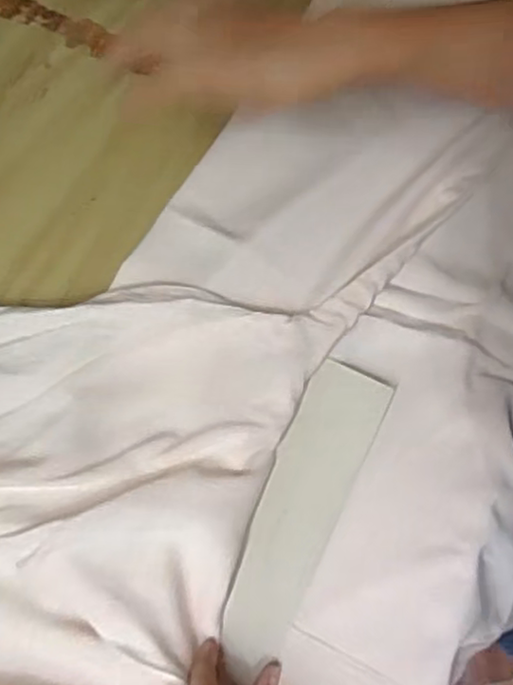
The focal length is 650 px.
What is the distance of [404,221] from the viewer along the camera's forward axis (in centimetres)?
44.8

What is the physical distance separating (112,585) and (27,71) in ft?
1.25

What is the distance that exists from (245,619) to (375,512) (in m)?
0.09

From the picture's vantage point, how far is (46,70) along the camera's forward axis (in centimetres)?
51.6

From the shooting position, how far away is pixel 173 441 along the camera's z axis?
40.9 centimetres

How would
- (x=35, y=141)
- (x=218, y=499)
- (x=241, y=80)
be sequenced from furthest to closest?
(x=35, y=141) > (x=218, y=499) > (x=241, y=80)

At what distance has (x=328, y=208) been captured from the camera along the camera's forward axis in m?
0.45

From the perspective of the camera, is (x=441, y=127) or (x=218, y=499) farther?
(x=441, y=127)

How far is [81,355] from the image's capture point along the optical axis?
0.43m

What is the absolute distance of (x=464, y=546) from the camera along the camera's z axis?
1.289 feet

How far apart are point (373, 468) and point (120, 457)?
150mm

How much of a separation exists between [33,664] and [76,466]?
101 millimetres

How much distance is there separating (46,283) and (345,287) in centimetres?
20.8

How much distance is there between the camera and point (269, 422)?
404 millimetres

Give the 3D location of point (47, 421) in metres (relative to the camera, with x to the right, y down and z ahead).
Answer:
(-0.119, 0.041, 0.421)

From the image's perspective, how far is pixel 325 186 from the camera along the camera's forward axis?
451 mm

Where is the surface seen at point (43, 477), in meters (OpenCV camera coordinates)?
(-0.115, 0.070, 0.403)

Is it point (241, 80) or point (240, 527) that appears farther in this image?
point (240, 527)

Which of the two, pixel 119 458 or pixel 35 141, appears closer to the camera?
pixel 119 458

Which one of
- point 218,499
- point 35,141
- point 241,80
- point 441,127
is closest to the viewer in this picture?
point 241,80

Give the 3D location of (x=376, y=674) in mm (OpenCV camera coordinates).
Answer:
(70, 176, 382)

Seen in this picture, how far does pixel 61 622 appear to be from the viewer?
39.9 cm

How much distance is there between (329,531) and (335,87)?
260 mm
